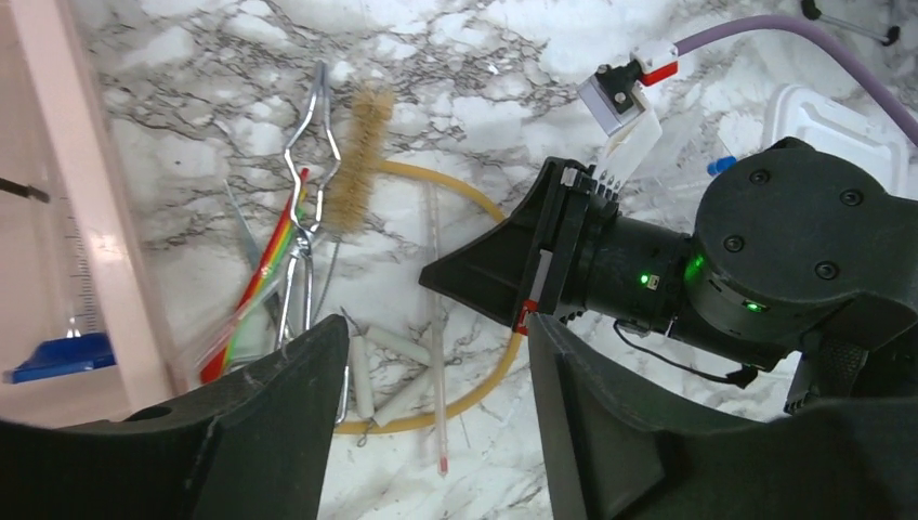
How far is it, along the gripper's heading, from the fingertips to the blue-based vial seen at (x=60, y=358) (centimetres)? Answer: Along the gripper's pointing direction, the blue-based vial seen at (x=60, y=358) lies ahead of the fingertips by 2.9 centimetres.
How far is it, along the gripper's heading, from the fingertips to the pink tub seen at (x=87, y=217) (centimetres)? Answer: Along the gripper's pointing direction, the pink tub seen at (x=87, y=217) lies ahead of the fingertips by 2.2 centimetres.
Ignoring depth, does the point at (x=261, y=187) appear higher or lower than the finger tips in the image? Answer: In the image, the point at (x=261, y=187) appears higher than the finger tips.
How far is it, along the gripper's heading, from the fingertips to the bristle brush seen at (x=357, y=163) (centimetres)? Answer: Along the gripper's pointing direction, the bristle brush seen at (x=357, y=163) lies ahead of the fingertips by 15.4 centimetres.
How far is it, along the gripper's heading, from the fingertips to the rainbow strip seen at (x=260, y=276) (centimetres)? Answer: Along the gripper's pointing direction, the rainbow strip seen at (x=260, y=276) lies ahead of the fingertips by 9.6 centimetres.
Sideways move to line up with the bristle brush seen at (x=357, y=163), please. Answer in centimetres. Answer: In the left-right direction, the bristle brush seen at (x=357, y=163) is displaced from the claw by 5.7 centimetres left.
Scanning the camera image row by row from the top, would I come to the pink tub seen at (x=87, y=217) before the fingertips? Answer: Yes.
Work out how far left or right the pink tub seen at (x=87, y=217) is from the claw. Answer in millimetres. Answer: The side offset from the fingertips to the pink tub seen at (x=87, y=217) works out to 108 millimetres left.
